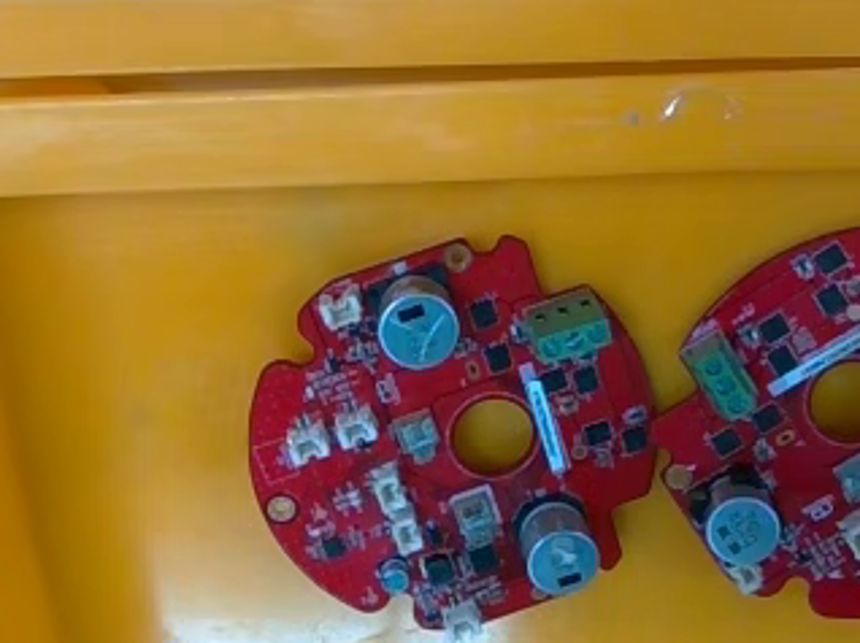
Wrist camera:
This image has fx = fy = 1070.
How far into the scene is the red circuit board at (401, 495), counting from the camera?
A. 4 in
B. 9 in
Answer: B
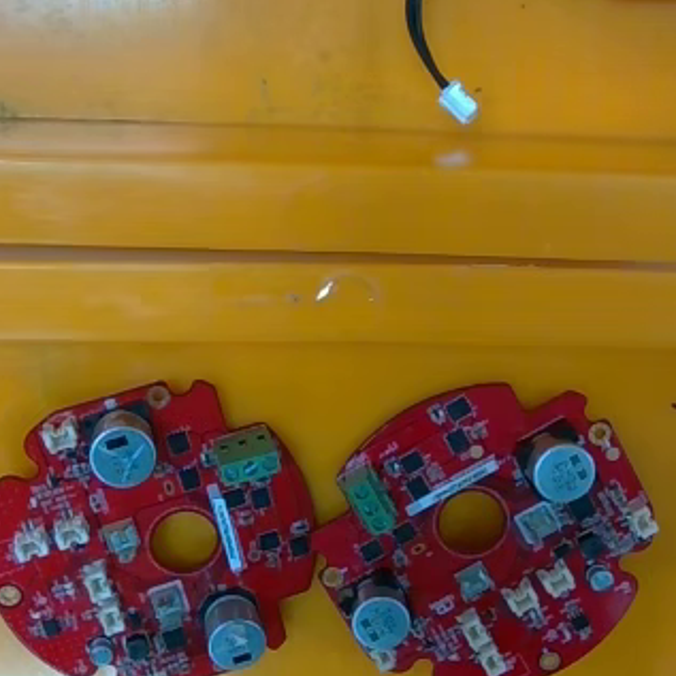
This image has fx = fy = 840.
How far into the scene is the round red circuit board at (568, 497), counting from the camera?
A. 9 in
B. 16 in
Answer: A
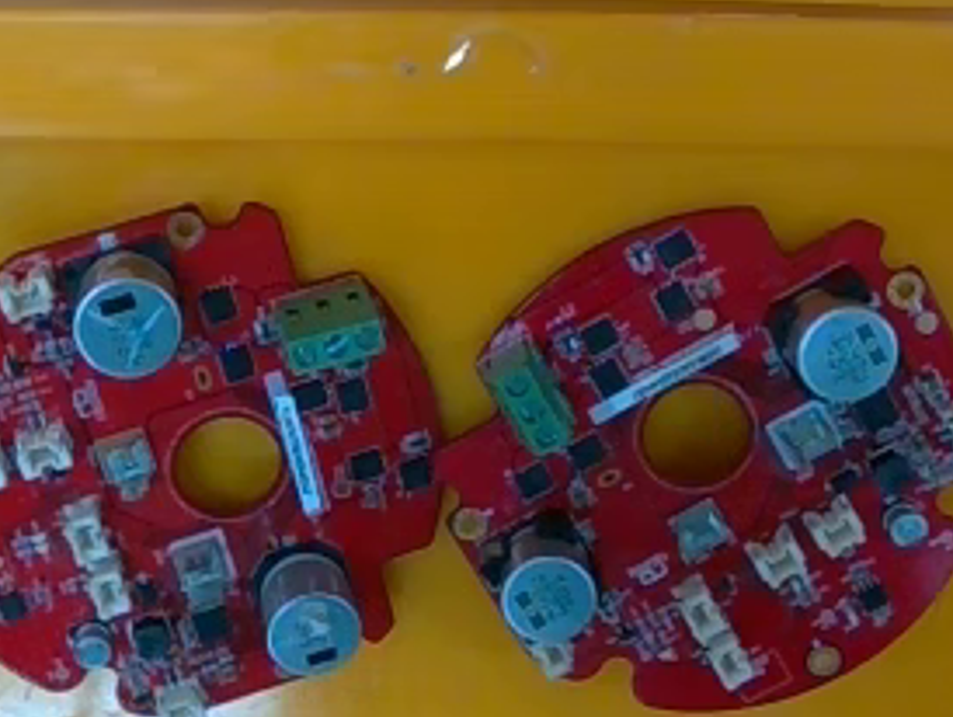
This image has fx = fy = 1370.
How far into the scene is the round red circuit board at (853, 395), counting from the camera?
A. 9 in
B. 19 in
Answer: A
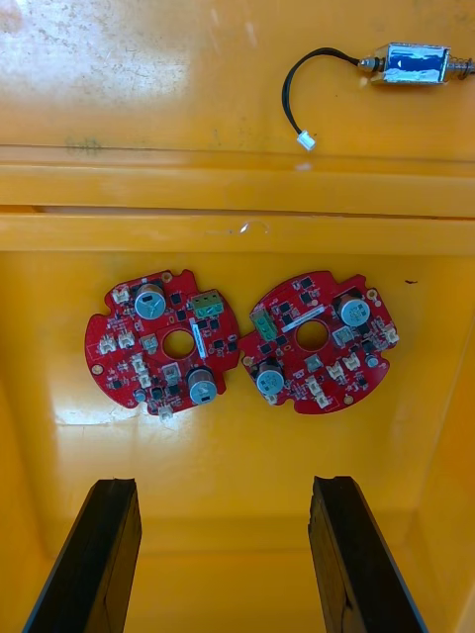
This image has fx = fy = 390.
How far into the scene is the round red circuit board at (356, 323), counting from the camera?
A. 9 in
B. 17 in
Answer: A
